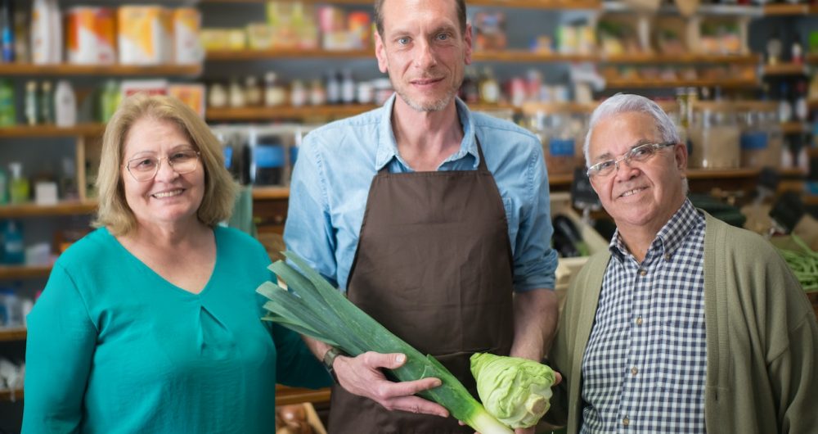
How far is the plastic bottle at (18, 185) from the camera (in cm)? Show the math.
Opposite edges: (18, 161), (19, 203)
Physical span ~ 25.7 cm
Span in the image = sqrt((19 - 18)**2 + (203 - 161)**2) = 42 px
Focal length ~ 840 px
Distance from the camera = focal length * physical span / span in the image = 840 * 25.7 / 42 = 514.0 cm
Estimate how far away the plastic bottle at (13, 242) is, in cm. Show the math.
Opposite edges: (12, 219), (12, 264)
Physical span ~ 27.4 cm
Span in the image = 264 - 219 = 45 px
Distance from the camera = focal length * physical span / span in the image = 840 * 27.4 / 45 = 511.5 cm
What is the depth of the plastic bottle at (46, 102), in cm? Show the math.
Opposite edges: (45, 80), (46, 124)
Physical span ~ 26.8 cm
Span in the image = sqrt((46 - 45)**2 + (124 - 80)**2) = 44 px
Distance from the camera = focal length * physical span / span in the image = 840 * 26.8 / 44 = 511.6 cm
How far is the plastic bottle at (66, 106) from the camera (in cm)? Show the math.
Opposite edges: (63, 80), (66, 127)
Physical span ~ 28.3 cm
Span in the image = sqrt((66 - 63)**2 + (127 - 80)**2) = 47 px
Distance from the camera = focal length * physical span / span in the image = 840 * 28.3 / 47 = 505.8 cm
